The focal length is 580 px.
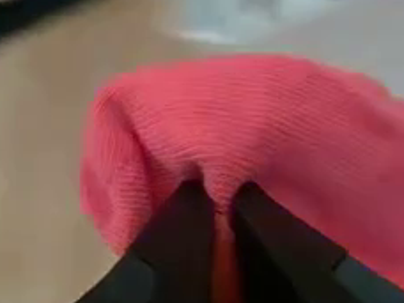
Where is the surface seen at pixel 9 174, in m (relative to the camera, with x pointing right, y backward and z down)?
(-0.195, -0.569, 0.023)

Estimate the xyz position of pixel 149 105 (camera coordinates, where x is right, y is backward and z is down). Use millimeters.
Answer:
(-10, -110, -9)

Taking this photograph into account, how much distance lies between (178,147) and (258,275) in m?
0.032

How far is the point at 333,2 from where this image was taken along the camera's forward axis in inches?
8.05

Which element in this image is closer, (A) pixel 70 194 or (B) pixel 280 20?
(B) pixel 280 20

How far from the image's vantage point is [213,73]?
0.369ft

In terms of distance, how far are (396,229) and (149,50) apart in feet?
1.543

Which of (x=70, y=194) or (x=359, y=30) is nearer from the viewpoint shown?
(x=359, y=30)

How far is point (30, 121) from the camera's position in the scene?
602 mm

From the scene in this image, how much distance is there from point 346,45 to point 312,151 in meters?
0.122

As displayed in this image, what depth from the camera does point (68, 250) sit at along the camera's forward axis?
1.576 feet

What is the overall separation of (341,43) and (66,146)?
1.259 ft

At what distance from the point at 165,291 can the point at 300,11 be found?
161 mm

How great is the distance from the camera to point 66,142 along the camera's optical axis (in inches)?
21.98

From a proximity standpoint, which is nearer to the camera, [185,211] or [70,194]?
[185,211]

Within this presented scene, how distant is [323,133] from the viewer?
11.3 centimetres

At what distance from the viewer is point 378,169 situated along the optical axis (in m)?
0.122

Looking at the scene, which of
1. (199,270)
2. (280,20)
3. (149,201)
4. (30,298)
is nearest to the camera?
(199,270)

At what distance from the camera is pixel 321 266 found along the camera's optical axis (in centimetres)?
7.3

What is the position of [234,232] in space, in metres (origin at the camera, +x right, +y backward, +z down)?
(0.005, -0.093, 0.013)

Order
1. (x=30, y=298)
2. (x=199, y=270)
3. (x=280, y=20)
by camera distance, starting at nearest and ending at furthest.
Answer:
(x=199, y=270)
(x=280, y=20)
(x=30, y=298)

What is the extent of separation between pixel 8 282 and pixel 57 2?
36.4 centimetres

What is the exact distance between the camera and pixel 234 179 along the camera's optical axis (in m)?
0.104
